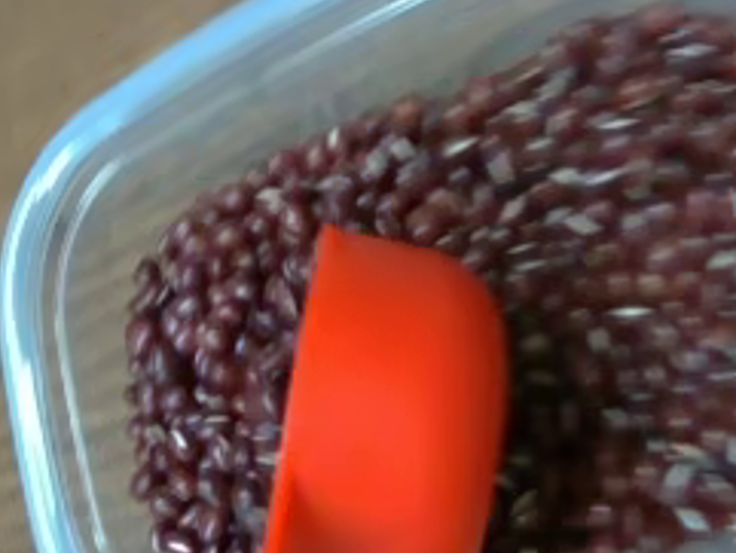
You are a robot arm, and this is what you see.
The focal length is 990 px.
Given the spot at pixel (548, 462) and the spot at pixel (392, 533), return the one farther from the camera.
spot at pixel (548, 462)
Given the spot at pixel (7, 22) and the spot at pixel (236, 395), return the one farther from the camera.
spot at pixel (7, 22)
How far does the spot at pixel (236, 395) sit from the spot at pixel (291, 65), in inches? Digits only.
2.5
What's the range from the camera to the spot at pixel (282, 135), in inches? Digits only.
8.0
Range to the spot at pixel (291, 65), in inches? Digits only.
7.2
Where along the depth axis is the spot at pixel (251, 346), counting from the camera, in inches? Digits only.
7.9
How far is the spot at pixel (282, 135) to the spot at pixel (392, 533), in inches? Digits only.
4.0
